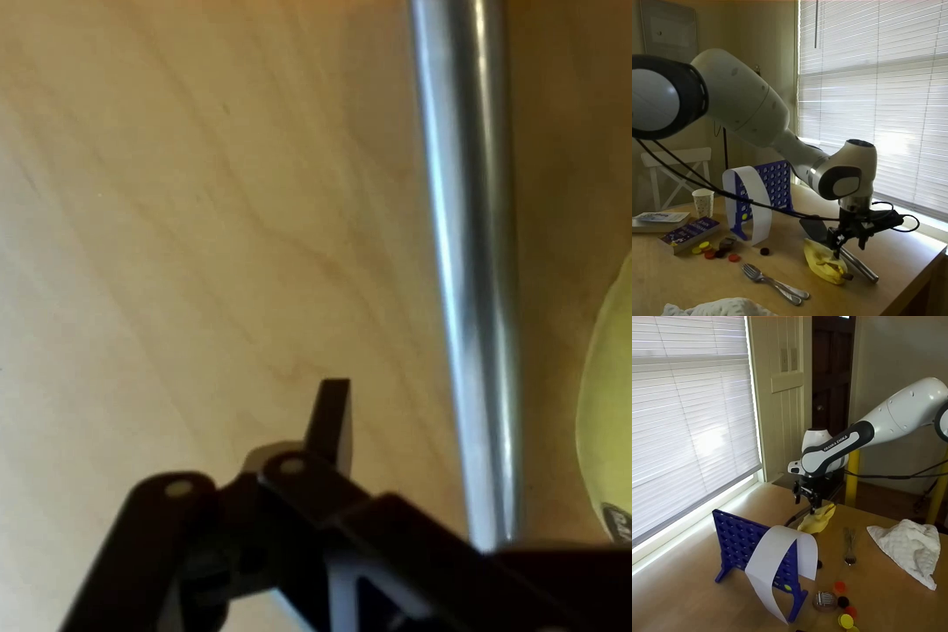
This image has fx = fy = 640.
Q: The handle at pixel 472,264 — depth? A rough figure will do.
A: 151 millimeters
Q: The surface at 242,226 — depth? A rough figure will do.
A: 182 millimeters
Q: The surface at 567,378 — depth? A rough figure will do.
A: 184 millimeters
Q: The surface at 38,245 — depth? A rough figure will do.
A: 197 millimeters
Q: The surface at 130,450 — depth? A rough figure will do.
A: 226 millimeters
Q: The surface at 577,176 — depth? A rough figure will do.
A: 158 millimeters
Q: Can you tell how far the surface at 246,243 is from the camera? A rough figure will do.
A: 184 millimeters
